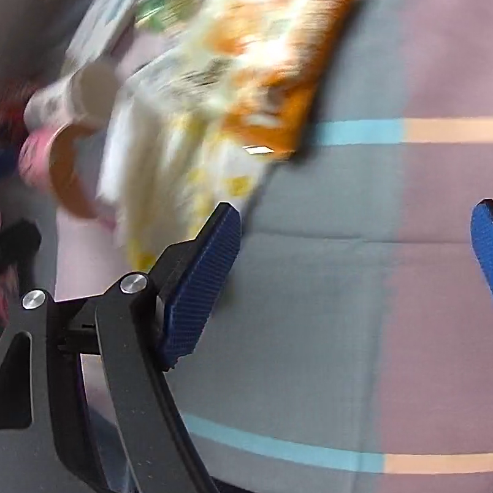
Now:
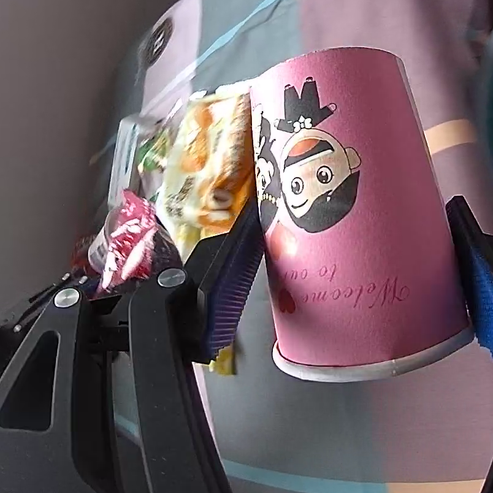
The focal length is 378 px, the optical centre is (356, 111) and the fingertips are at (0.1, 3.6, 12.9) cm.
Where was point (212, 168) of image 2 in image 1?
[260, 59]
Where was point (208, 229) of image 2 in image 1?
[237, 136]
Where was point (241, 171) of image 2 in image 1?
[308, 75]
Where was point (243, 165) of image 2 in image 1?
[314, 69]
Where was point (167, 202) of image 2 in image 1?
[178, 81]
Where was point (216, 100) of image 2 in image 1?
out of view
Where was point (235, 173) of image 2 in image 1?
[300, 75]
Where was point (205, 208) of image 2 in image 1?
[240, 106]
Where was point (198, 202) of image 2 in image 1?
[230, 95]
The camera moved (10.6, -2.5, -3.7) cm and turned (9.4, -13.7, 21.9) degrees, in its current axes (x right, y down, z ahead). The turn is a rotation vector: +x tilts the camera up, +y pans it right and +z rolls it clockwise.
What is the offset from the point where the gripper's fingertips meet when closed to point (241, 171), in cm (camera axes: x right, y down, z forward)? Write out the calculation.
In image 1: (308, 75)
Lens distortion: small
Without the rotation = (308, 75) rotated by (-9.4, 13.7, -21.9) degrees = (399, 139)
Shift in x = 399 - 241 = 158 px
Pixels from centre = 399 - 356 = 43 px
Depth = (focal length * move right - pixels from centre * move ahead) / shift = (378 * 10.6 - 43 * (-3.7)) / 158 = (4006.8 - (-159.1)) / 158 = 4165.9 / 158 = 26.4 cm
Right of the camera: about -8.4 cm
Down from the camera: about 4.4 cm
Offset = (right, down, depth) - fingertips = (-8.4, 4.4, 26.4) - (0.1, 3.6, 12.9) = (-8.5, 0.8, 13.5) cm
Between the fingers? no
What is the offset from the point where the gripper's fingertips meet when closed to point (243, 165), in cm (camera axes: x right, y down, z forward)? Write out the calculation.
In image 1: (314, 69)
Lens distortion: small
Without the rotation = (314, 69) rotated by (-9.4, 13.7, -21.9) degrees = (402, 131)
Shift in x = 402 - 243 = 159 px
Pixels from centre = 402 - 356 = 46 px
Depth = (focal length * move right - pixels from centre * move ahead) / shift = (378 * 10.6 - 46 * (-3.7)) / 159 = (4006.8 - (-170.2)) / 159 = 4177 / 159 = 26.3 cm
Right of the camera: about -8.2 cm
Down from the camera: about 3.9 cm
Offset = (right, down, depth) - fingertips = (-8.2, 3.9, 26.3) - (0.1, 3.6, 12.9) = (-8.3, 0.3, 13.4) cm
Between the fingers? no
